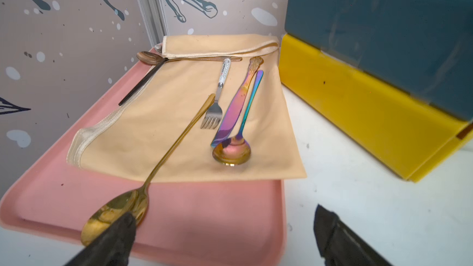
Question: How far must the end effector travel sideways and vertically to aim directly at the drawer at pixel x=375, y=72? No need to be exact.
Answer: That's 13 cm right and 5 cm up.

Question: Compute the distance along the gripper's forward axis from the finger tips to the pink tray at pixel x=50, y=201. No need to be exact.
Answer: It's 6 cm.

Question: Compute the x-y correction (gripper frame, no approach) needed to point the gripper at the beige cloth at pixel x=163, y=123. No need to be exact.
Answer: In gripper coordinates, pointing the fingers straight at the beige cloth at pixel x=163, y=123 calls for a shift of 8 cm left and 3 cm down.

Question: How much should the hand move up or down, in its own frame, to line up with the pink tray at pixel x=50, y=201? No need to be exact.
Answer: The TCP, moving up or down in the gripper frame to center on the pink tray at pixel x=50, y=201, needs to go 6 cm down.

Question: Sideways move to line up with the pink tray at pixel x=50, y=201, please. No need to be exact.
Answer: 17 cm left to line up with the pink tray at pixel x=50, y=201.

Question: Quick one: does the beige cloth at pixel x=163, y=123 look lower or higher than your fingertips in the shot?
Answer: In the shot, the beige cloth at pixel x=163, y=123 appears higher than the fingertips.

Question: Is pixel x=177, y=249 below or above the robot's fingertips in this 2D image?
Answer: Pixel x=177, y=249 appears below the robot's fingertips in the 2D image.

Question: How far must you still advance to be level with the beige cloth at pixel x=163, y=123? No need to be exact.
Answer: About 15 cm, forward only.

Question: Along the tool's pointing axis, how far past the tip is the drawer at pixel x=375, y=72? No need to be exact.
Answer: Something like 10 cm.

